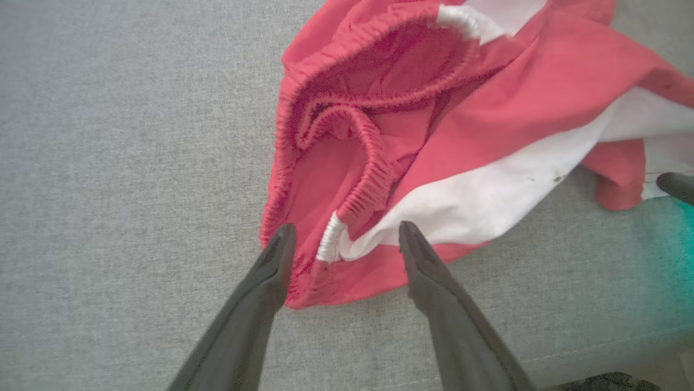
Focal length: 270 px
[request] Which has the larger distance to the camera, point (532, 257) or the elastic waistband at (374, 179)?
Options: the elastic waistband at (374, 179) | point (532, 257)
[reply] point (532, 257)
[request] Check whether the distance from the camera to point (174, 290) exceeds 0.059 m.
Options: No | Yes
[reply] Yes
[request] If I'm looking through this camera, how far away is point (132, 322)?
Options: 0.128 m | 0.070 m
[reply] 0.128 m
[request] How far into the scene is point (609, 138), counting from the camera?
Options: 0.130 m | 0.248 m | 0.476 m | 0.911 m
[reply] 0.130 m
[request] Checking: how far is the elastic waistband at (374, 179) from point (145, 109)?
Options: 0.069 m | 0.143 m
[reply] 0.143 m
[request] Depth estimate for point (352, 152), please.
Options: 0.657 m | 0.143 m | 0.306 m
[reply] 0.143 m
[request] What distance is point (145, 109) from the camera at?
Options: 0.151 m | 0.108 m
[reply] 0.151 m
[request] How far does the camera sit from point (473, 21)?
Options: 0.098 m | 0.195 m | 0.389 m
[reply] 0.098 m
